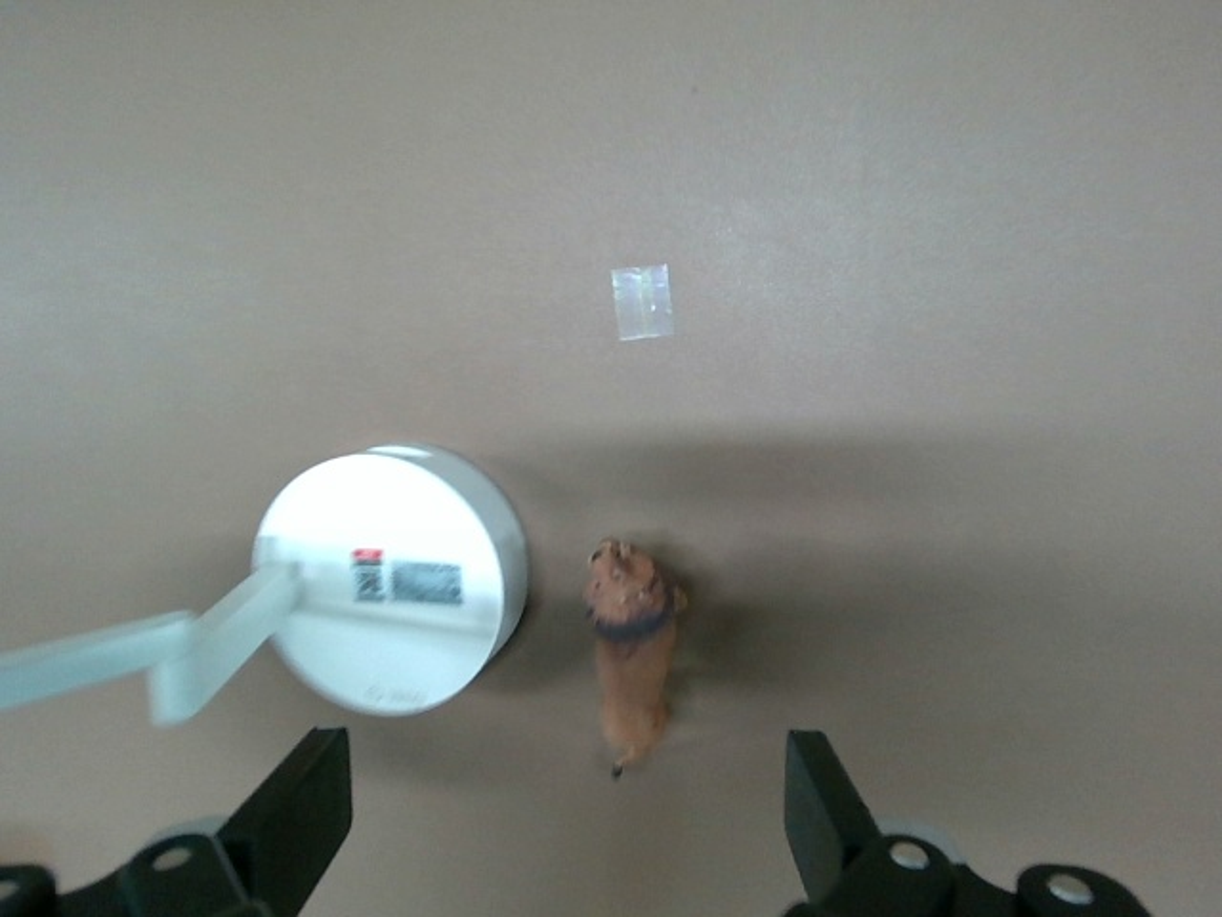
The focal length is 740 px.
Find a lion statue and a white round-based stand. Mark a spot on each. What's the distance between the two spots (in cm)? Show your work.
Lion statue: pixel (631, 665), depth ≈ 27.8 cm
White round-based stand: pixel (394, 579), depth ≈ 32.9 cm
Offset in the image plane ≈ 10.7 cm
Depth offset = 32.9 - 27.8 = 5.1 cm
Total distance = √(offset in the image plane² + depth offset²) = √(10.7² + 5.1²) = 11.9 cm
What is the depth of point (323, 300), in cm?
34.0
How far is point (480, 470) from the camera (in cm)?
34.0
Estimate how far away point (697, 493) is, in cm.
32.4
